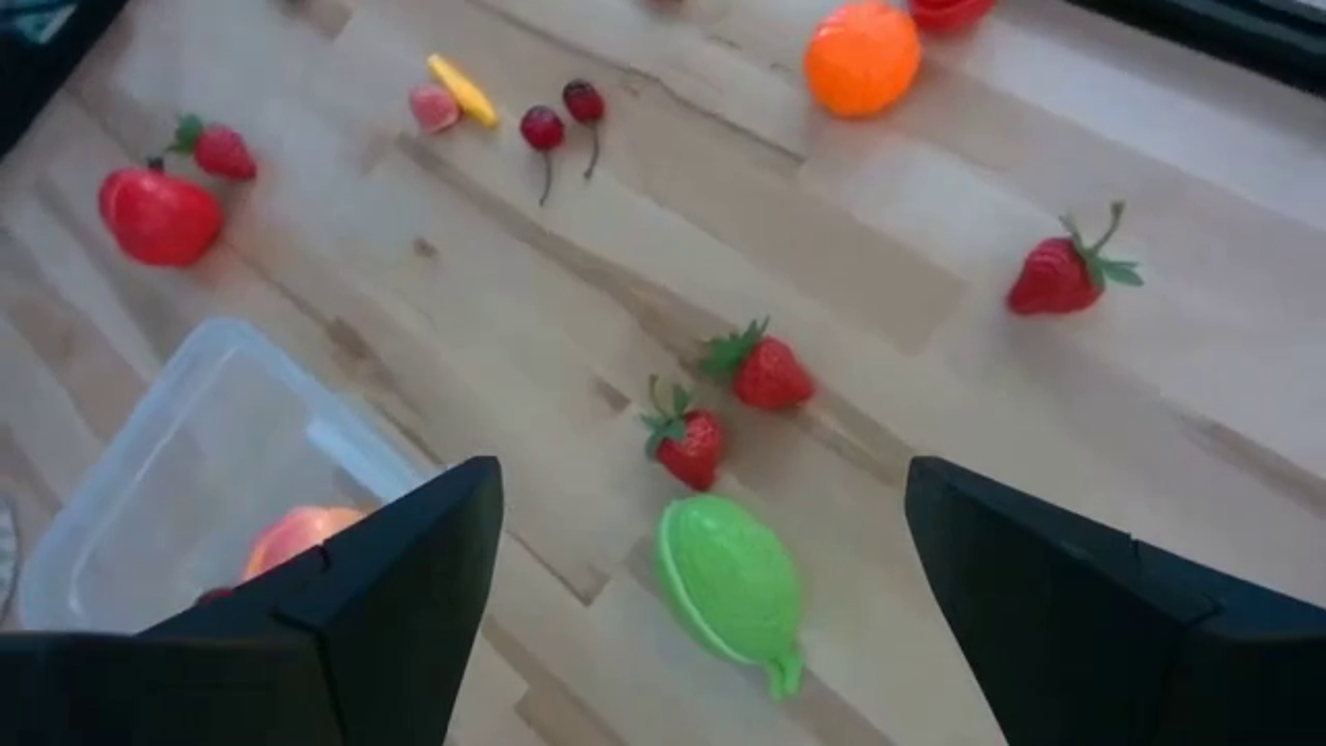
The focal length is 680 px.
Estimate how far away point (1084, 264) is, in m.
0.261
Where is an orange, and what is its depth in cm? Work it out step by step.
Position in the image: (862, 52)
Edges: (815, 35), (910, 83)
Apparent size = √((910 - 815)² + (83 - 35)²) = 106 px
Actual size ≈ 4.8 cm
Distance from the camera = focal length × actual size / apparent size = 680 × 4.8 / 106 = 30.8 cm
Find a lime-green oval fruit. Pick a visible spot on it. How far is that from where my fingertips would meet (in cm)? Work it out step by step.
Where the fingertips would meet: at (725, 484), depth ≈ 10.9 cm
Lime-green oval fruit: at (730, 579), depth ≈ 25.4 cm
Ahead = object depth - fingertip depth = 25.4 - 10.9 = 14.5 cm
Right of the fingertips ≈ 1.6 cm
Down from the fingertips ≈ 6.1 cm
Distance = √(ahead² + right² + down²) = √(14.5² + 1.6² + 6.1²) = 15.8 cm
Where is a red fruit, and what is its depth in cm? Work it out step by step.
Position in the image: (1065, 276)
Edges: (1060, 237), (1080, 309)
Apparent size = √((1080 - 1060)² + (309 - 237)²) = 75 px
Actual size ≈ 3.0 cm
Distance from the camera = focal length × actual size / apparent size = 680 × 3.0 / 75 = 27.2 cm
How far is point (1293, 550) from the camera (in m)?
0.244
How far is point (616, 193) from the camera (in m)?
0.354
